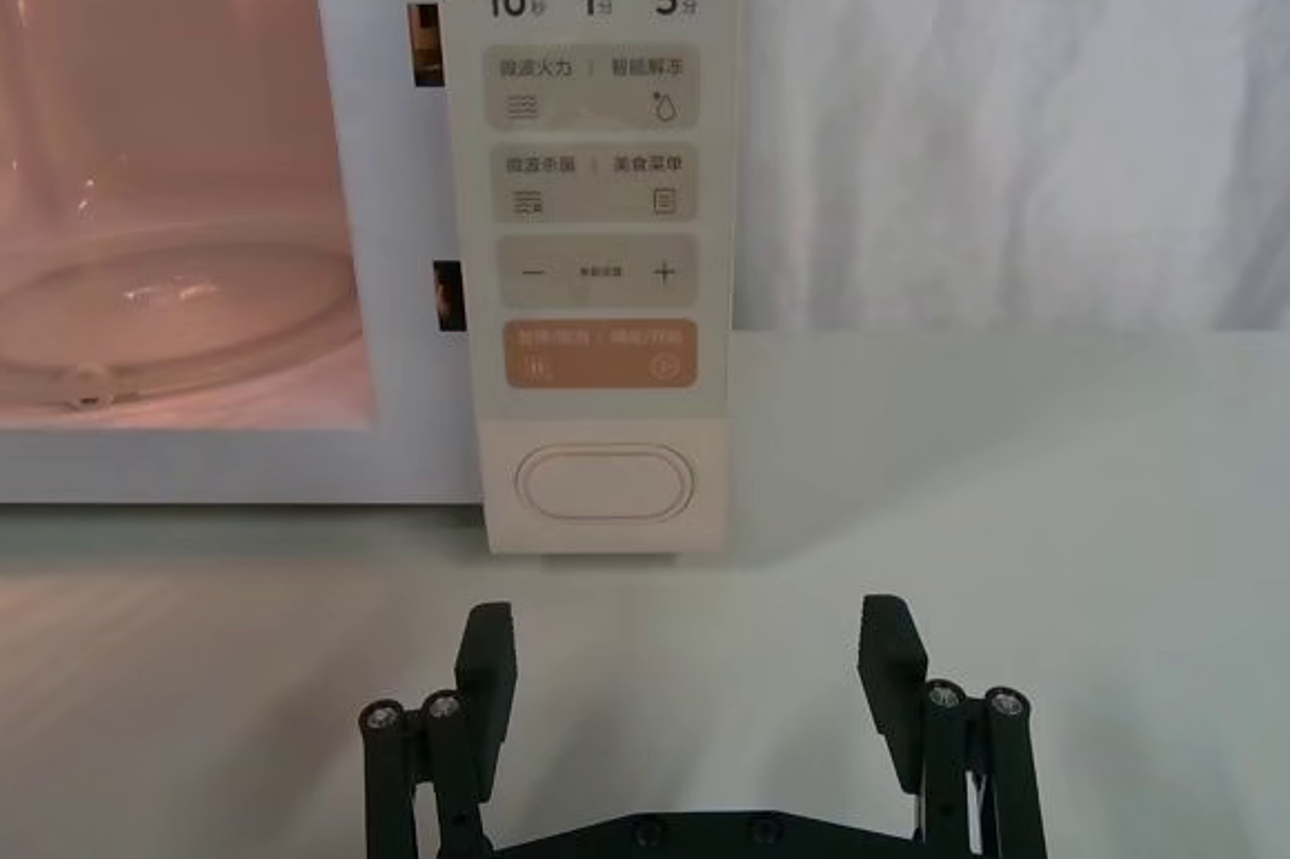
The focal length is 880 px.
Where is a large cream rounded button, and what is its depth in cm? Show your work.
Position in the image: (599, 484)
Endpoints: (514, 482), (692, 482)
Size in pixels = 692 - 514 = 178 px
Physical size ≈ 5.8 cm
Distance = focal length · physical size / size in pixels = 880 · 5.8 / 178 = 28.7 cm
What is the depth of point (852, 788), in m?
0.230
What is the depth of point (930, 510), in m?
0.345
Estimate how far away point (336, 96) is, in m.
0.240
